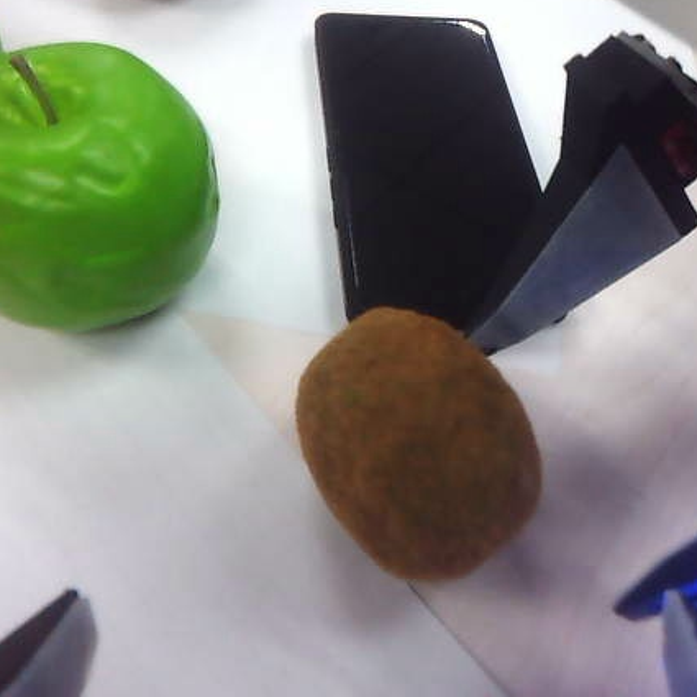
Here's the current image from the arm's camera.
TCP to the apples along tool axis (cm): 11
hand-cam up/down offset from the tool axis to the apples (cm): up by 2
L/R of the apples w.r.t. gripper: left
